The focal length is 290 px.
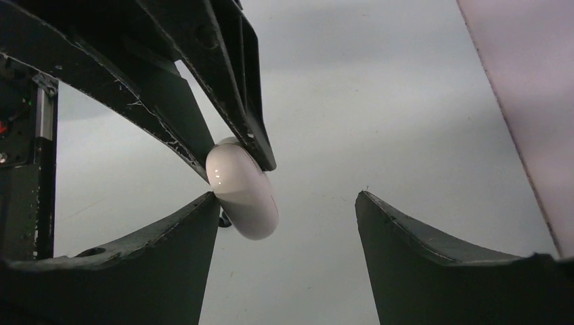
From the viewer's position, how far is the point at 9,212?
41.3cm

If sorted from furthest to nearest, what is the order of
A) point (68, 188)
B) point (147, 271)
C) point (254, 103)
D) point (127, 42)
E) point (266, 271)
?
1. point (68, 188)
2. point (266, 271)
3. point (254, 103)
4. point (127, 42)
5. point (147, 271)

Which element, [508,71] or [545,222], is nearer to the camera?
[545,222]

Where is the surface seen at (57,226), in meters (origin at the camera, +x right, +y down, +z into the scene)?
(-0.333, 0.090, 0.413)

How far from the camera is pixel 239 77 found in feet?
0.445

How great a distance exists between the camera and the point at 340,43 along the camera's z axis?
0.498 m

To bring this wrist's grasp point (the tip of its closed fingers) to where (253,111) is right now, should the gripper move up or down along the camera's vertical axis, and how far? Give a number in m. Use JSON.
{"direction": "up", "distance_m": 0.044}

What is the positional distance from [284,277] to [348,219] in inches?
4.82

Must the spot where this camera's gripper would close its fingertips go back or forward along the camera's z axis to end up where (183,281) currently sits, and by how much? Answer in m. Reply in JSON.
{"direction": "back", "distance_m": 0.051}

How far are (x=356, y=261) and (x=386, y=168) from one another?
0.474ft

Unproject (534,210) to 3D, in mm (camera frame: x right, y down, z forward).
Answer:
(363, 70, 426)

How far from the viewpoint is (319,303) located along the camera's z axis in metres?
0.391

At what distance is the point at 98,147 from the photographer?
445mm

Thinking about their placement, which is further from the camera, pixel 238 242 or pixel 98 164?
pixel 98 164

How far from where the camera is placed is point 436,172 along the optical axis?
44.1cm

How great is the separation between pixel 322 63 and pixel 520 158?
1.149 feet

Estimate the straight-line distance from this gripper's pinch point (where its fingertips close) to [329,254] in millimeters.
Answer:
286

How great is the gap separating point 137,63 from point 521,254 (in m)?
0.518

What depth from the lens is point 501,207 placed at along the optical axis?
42.8cm

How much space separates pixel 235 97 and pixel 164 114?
0.032m

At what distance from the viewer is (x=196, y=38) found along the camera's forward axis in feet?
0.343

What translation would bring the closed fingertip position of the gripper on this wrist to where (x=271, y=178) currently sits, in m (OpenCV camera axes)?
(-0.027, 0.005, 0.285)

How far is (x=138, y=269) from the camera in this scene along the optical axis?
6.9 centimetres

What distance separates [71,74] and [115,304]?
86 mm

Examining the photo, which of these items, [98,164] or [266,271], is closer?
[266,271]

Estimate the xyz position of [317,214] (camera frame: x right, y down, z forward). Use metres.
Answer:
(0.041, 0.073, 0.422)

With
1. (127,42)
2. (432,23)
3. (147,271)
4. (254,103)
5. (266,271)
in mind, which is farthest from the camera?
(432,23)
